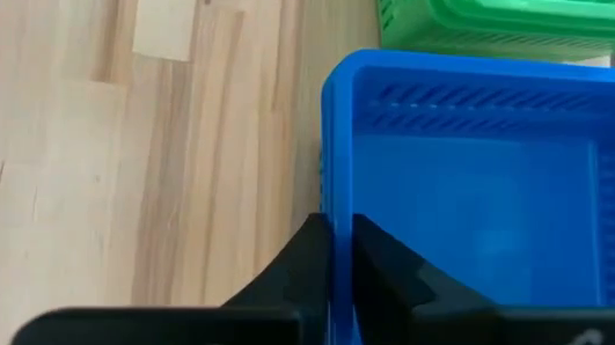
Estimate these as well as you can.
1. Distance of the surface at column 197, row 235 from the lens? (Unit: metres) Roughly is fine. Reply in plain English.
About 0.29 m.
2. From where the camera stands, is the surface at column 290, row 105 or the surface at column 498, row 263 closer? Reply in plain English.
That's the surface at column 498, row 263.
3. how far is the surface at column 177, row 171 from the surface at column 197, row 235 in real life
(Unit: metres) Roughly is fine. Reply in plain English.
Best guess: 0.05 m.
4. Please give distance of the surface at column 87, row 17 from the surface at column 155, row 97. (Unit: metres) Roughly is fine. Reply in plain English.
About 0.07 m.
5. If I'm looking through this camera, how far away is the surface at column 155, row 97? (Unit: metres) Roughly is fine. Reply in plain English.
0.28 m.
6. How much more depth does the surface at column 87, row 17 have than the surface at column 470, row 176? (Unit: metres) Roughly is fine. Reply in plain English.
Just about 0.10 m.
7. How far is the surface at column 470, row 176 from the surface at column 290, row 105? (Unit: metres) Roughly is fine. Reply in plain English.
It comes to 0.18 m.
